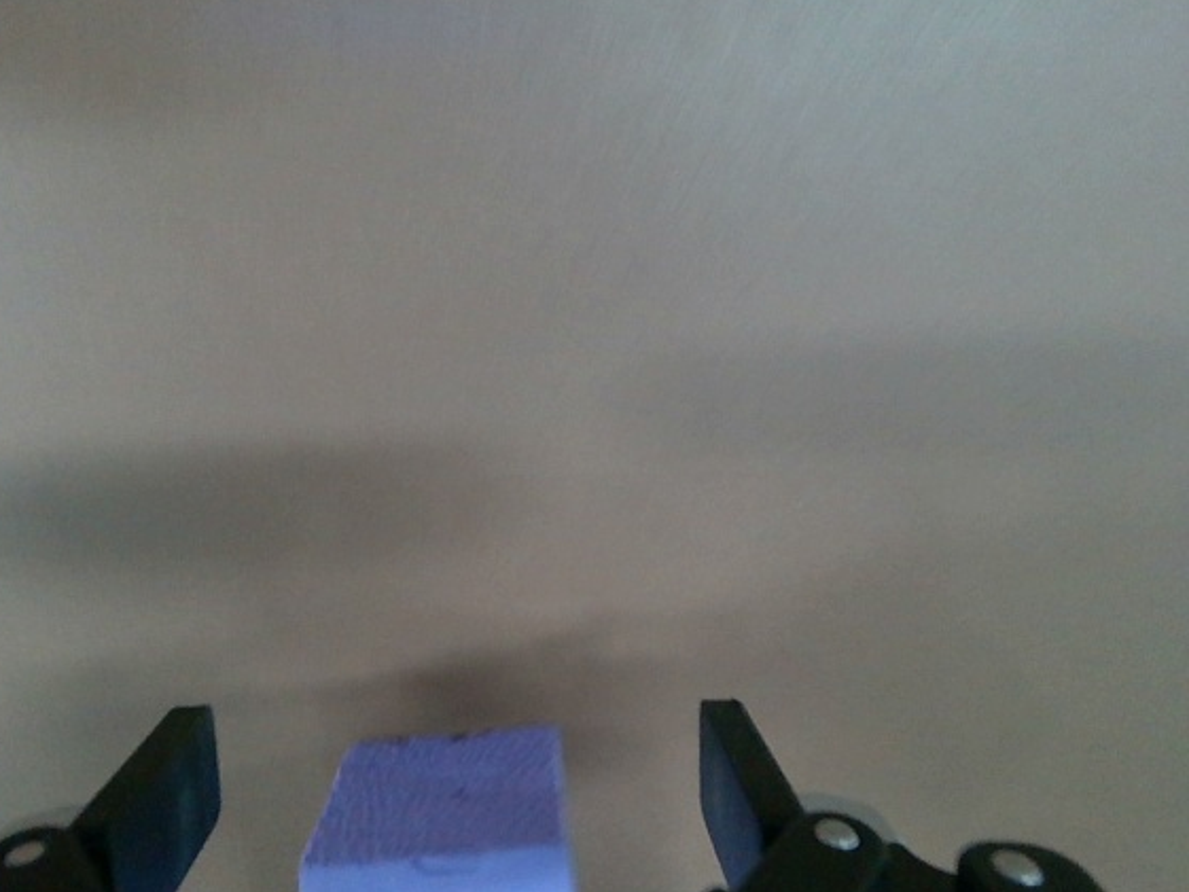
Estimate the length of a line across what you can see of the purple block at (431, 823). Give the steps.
Real size ≈ 5.3 cm
Opposite edges: (316, 823), (564, 823)
Size in pixels = 564 − 316 = 248 px
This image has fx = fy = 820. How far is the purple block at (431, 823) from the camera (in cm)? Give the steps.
Distance = focal length × real size ÷ size in pixels = 820 × 5.3 ÷ 248 = 17.5 cm
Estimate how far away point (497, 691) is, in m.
0.221
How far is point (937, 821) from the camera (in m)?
0.229
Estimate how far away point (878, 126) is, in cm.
19.5
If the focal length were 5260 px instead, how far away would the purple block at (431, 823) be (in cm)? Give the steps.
Distance = focal length × real size ÷ size in pixels = 5260 × 5.3 ÷ 248 = 112.4 cm
